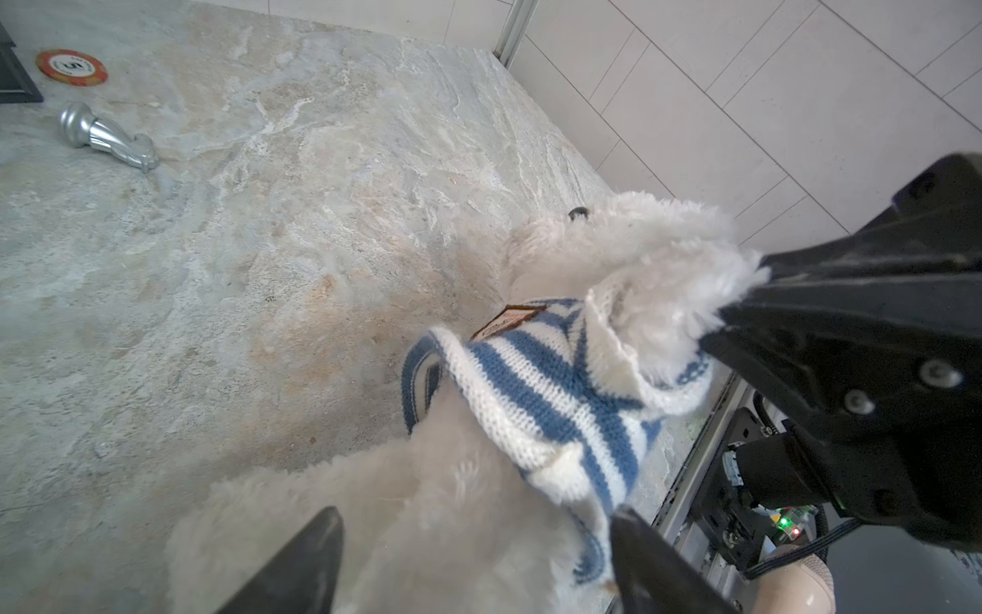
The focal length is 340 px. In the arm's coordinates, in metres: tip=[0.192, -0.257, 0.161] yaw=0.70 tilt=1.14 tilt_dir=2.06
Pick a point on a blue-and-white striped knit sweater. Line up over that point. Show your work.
Blue-and-white striped knit sweater: at (557, 393)
Spot straight below the gripper: (364, 564)
Error right in the image: about 0.017 m
Error up in the image: about 0.030 m
Image right, in the arm's axes = (cos(yaw), sin(yaw)) = (cos(0.70), sin(0.70)) = (0.765, 0.644)
Image up, in the arm's axes = (-sin(yaw), cos(yaw)) = (-0.644, 0.765)
Move = error right * image right + error up * image up = 0.017 * (0.765, 0.644) + 0.030 * (-0.644, 0.765) = (-0.006, 0.034) m
New position = tip + move = (0.192, -0.257) + (-0.006, 0.034) = (0.186, -0.223) m
Distance to move = sqrt((-0.006)^2 + 0.034^2) = 0.035 m
Lined up to begin with (within 0.02 m)? 0.035 >= 0.02, so no
